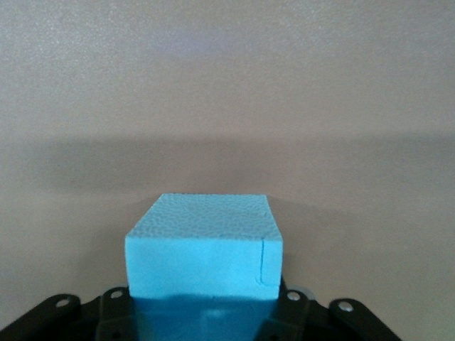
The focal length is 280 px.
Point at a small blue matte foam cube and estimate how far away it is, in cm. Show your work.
Pixel: (214, 245)
Edge pixels: (125, 246), (282, 247)
Size in pixels = sqrt((282 - 125)^2 + (247 - 246)^2) = 157 px
Actual size ≈ 5.9 cm
Distance = focal length * actual size / size in pixels = 280 * 5.9 / 157 = 10.5 cm
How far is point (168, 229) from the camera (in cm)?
11.0
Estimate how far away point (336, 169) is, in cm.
14.7
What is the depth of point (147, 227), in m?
0.112
